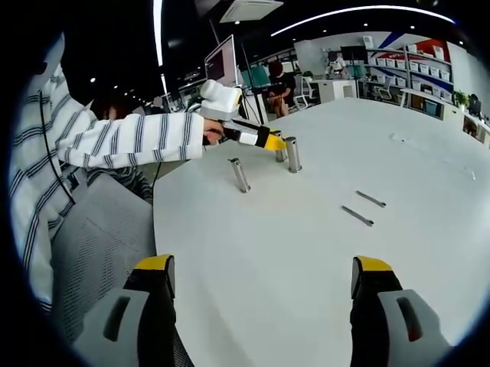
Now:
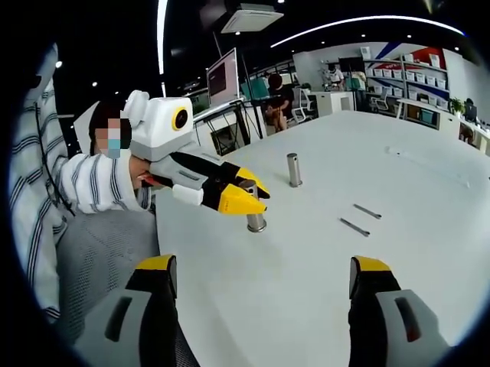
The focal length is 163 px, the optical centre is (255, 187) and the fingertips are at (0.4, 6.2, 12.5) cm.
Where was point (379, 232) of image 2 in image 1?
[383, 221]
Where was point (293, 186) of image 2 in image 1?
[292, 171]
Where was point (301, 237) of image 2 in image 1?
[301, 225]
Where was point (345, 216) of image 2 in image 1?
[347, 204]
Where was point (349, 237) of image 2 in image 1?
[352, 227]
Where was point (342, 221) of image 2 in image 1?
[344, 209]
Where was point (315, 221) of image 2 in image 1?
[316, 208]
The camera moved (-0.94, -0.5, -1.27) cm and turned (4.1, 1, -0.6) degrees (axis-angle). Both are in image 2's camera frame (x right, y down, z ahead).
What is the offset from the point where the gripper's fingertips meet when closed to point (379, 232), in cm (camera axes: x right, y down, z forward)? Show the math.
Match in image 1: (383, 221)
Lens distortion: too large to triangulate
Depth ≈ 17.2 cm
Right of the camera ≈ 17.3 cm
Down from the camera ≈ 6.3 cm
From the fingertips = (right, down, depth) − fingertips = (17.3, 6.3, 17.2) − (0.4, 6.2, 12.5) = (16.9, 0.1, 4.7) cm
Between the fingers? no
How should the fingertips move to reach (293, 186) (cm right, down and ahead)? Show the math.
Match in image 1: (292, 171)
Lens distortion: small
Corrected for the turn = (292, 171) rotated by (-4.1, -1, 0.6) degrees = (289, 183)
Shift in x = 289 − 293 = -4 px, too small to triangulate
Depth ≈ 31.1 cm
Right of the camera = (x − centre x) × depth ÷ focal length = (293 − 255) × 31.1 ÷ 163 = 7.3 cm
Down from the camera = (y − centre y) × depth ÷ focal length = (186 − 187) × 31.1 ÷ 163 = -0.2 cm
From the fingertips = (right, down, depth) − fingertips = (7.3, -0.2, 31.1) − (0.4, 6.2, 12.5) = (6.9, -6.4, 18.6) cm
Between the fingers? no
